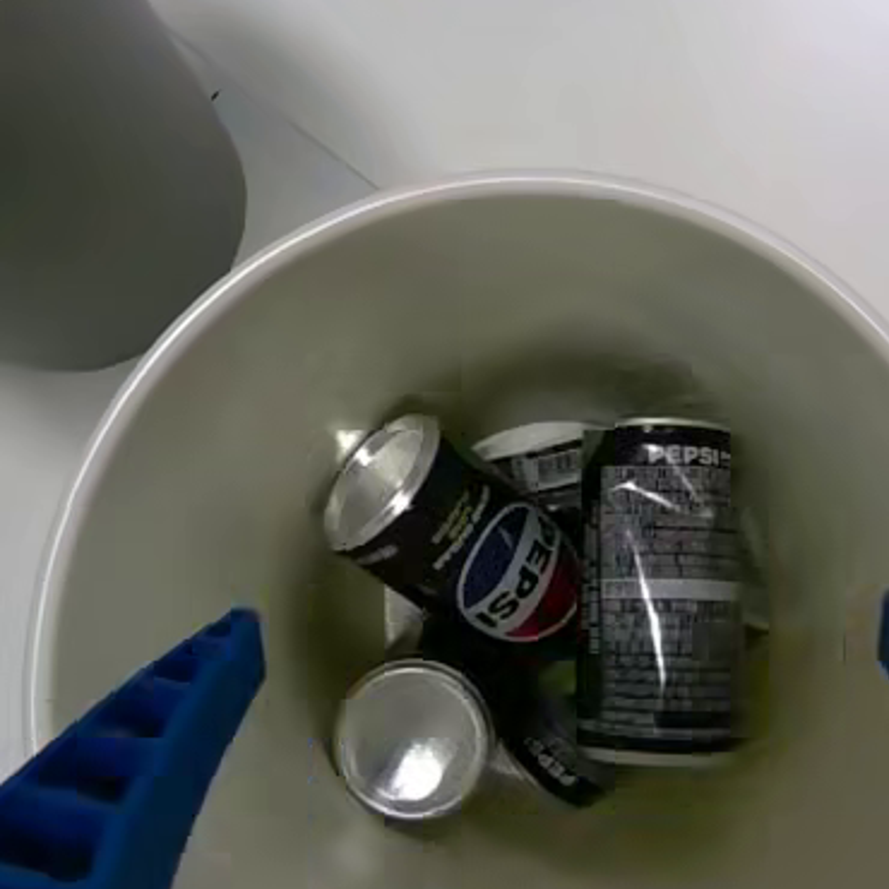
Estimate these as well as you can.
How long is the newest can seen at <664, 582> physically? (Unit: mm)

103 mm

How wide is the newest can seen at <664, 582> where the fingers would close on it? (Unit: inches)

2.0 in

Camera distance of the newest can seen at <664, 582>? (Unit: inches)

11.3 in

